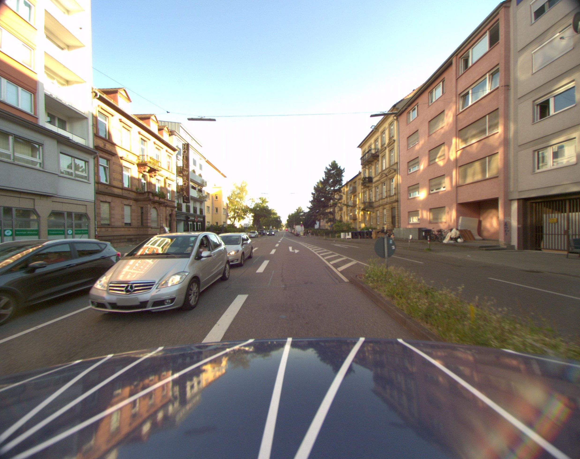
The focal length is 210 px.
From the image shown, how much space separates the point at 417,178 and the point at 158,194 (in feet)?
92.7

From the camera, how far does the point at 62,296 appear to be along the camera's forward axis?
4821 millimetres

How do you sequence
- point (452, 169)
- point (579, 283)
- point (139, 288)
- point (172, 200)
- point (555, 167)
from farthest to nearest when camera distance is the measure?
point (172, 200), point (452, 169), point (555, 167), point (579, 283), point (139, 288)

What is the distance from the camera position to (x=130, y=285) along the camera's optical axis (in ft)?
12.6

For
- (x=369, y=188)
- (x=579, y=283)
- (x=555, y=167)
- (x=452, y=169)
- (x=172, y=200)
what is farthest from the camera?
(x=369, y=188)

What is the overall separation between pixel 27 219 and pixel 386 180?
34.4 m

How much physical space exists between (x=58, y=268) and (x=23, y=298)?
105 cm

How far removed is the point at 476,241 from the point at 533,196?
499cm

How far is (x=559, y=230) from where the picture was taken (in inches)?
458

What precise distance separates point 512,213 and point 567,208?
9.13 ft

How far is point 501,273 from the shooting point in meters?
8.08

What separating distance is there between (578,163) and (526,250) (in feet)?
17.0

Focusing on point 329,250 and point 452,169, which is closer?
point 329,250

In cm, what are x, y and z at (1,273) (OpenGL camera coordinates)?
(-537, -82, -397)

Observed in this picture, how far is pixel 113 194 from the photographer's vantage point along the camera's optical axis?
19.4m

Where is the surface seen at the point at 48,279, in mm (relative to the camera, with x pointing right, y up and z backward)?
(-5136, -1060, -4548)

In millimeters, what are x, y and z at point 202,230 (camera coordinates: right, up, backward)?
(-16331, -195, -39893)

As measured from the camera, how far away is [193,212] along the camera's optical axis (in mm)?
36309

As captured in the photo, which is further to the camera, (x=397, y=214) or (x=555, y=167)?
(x=397, y=214)

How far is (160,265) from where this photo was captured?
4343mm

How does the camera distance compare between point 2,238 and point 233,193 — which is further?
point 233,193

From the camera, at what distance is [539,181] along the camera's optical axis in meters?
11.9

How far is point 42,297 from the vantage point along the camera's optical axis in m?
4.41
